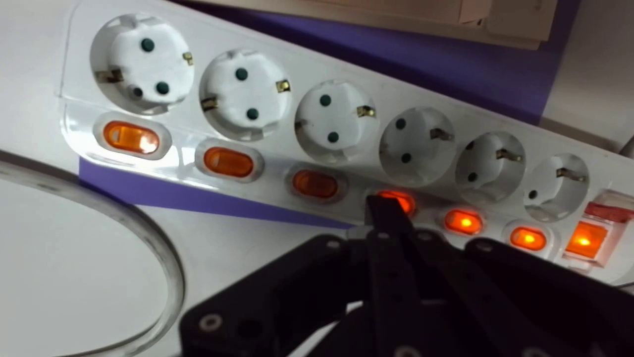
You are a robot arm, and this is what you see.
Roughly how far is the spot at pixel 93,74 from the spot at pixel 588,222 in the actual scene in cm?
=> 26.4 centimeters
Roughly how far is the spot at pixel 51,282 from the spot at pixel 162,329 in the actual scene in cm?
=> 6.8 centimeters
Roughly how far is the spot at pixel 429,52 from the spot at pixel 138,146 in the actual scene in cm?
=> 15.8 centimeters
Depth to the spot at pixel 138,146, please. Measure in cm.
=> 15.9 centimeters
Report the depth value at the spot at pixel 51,282. Measure in cm.
=> 20.9 centimeters
Which has the larger distance to the camera, the spot at pixel 93,74 or the spot at pixel 162,329?
=> The spot at pixel 162,329
